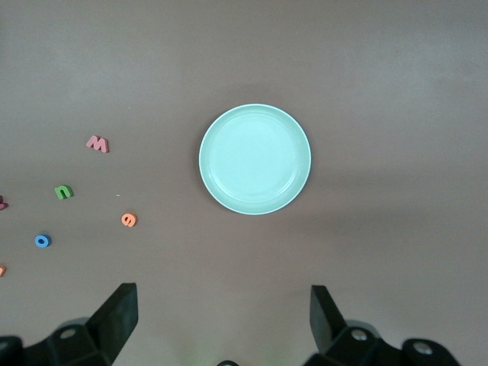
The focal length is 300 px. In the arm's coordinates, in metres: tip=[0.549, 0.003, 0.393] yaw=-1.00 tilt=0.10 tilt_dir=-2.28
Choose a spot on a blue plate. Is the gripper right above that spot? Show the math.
Blue plate: at (255, 149)
Spot straight below the gripper: (231, 172)
Gap right in the image ≈ 0.042 m
Gap up in the image ≈ 0.043 m
Image right, in the arm's axes = (cos(yaw), sin(yaw)) = (cos(-1.00), sin(-1.00)) = (0.540, -0.841)
Image up, in the arm's axes = (-sin(yaw), cos(yaw)) = (0.841, 0.540)
Move = gap right * image right + gap up * image up = 0.042 * (0.540, -0.841) + 0.043 * (0.841, 0.540) = (0.059, -0.012) m
New position = tip + move = (0.549, 0.003) + (0.059, -0.012) = (0.608, -0.009) m
Distance to move = sqrt(0.059^2 + (-0.012)^2) = 0.060 m
Lined up (within 0.02 m)? 0.060 >= 0.02, so no
